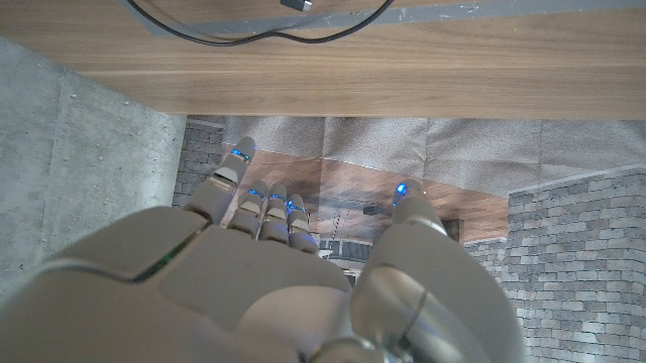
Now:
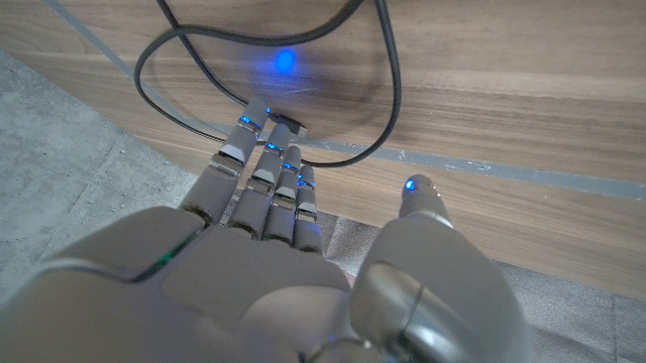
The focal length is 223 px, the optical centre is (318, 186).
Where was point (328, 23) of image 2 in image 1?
out of view
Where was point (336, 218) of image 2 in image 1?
[324, 119]
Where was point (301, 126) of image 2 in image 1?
[306, 1]
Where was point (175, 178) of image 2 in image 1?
[142, 120]
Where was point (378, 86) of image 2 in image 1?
out of view
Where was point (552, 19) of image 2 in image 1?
out of view
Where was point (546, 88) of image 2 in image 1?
out of view
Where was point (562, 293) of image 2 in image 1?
[508, 131]
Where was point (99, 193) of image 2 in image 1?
[70, 148]
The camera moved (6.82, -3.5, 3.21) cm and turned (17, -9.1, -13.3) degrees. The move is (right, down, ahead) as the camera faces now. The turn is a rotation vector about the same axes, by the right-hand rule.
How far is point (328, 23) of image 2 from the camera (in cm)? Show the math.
Same point in image 1: out of view, so can't triangulate
Depth by eye ≈ 11.4 cm
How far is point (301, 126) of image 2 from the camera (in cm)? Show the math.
Same point in image 1: (306, 1)
Lens distortion: small, but non-square pixels can throw off triangulation
Depth by eye ≈ 20.5 cm
